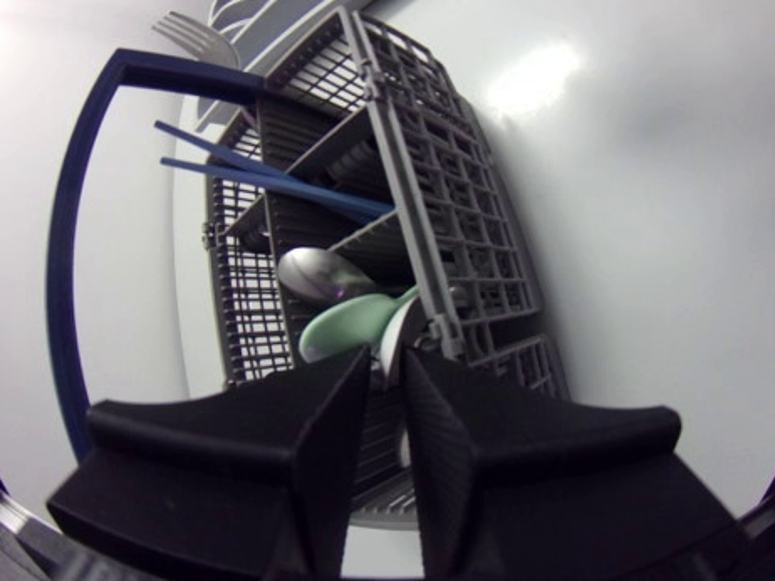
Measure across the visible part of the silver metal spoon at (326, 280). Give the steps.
Physical size ~ 2.3 cm
Edges: (312, 303), (341, 258)
Apparent size = sqrt((341 - 312)**2 + (303 - 258)**2) = 54 px
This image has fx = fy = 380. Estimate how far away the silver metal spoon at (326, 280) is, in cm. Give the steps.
Distance from the camera = focal length * physical size / apparent size = 380 * 2.3 / 54 = 16.2 cm
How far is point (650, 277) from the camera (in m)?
0.161
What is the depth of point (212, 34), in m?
0.168
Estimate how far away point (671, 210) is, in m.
0.154
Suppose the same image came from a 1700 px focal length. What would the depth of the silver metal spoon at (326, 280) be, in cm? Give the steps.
Distance from the camera = focal length * physical size / apparent size = 1700 * 2.3 / 54 = 72.4 cm
